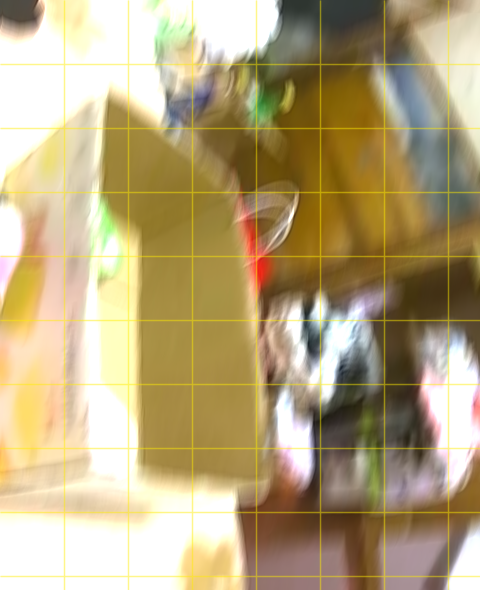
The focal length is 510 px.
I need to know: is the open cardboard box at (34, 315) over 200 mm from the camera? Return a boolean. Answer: true
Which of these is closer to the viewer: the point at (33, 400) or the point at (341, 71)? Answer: the point at (33, 400)
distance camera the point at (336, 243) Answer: 1506 mm
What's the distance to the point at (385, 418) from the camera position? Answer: 1503 mm
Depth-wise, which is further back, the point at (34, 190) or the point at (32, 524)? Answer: the point at (34, 190)
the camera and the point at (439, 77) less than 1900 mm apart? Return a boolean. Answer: true
